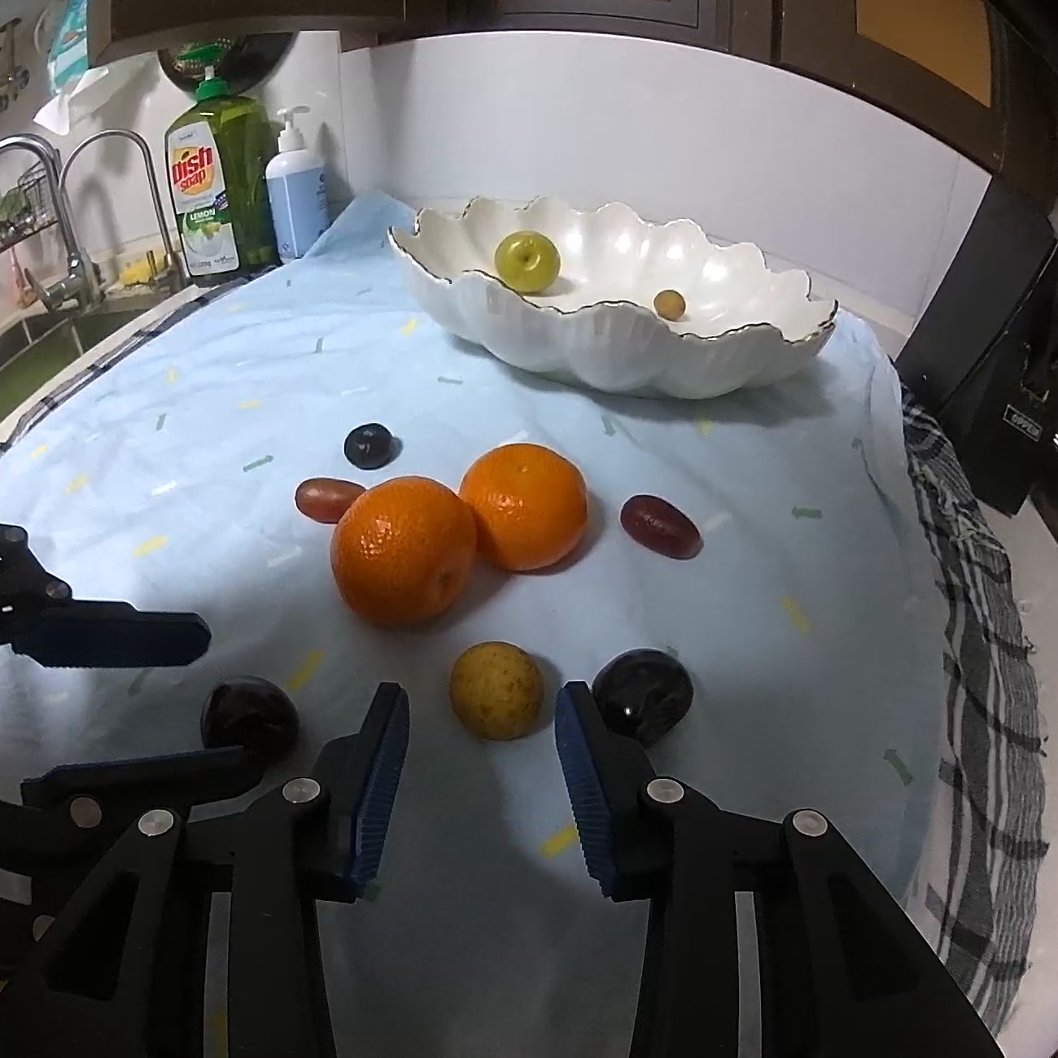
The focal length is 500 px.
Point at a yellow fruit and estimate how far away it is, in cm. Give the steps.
Pixel: (496, 691)
Endpoints: (497, 641), (497, 741)
Span in the image = 741 - 641 = 100 px
Physical span ~ 2.6 cm
Distance from the camera = focal length * physical span / span in the image = 500 * 2.6 / 100 = 13.0 cm
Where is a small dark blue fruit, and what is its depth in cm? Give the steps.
Pixel: (370, 446)
Endpoints: (352, 465), (388, 429)
Span in the image = sqrt((388 - 352)**2 + (465 - 429)**2) = 51 px
Physical span ~ 2.2 cm
Distance from the camera = focal length * physical span / span in the image = 500 * 2.2 / 51 = 21.6 cm
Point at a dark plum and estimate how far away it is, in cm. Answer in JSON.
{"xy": [249, 717], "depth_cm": 11.9}
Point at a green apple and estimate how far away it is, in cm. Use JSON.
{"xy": [526, 260], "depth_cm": 30.5}
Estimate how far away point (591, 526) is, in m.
0.185
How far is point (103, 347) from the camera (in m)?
0.360
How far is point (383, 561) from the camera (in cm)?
13.4
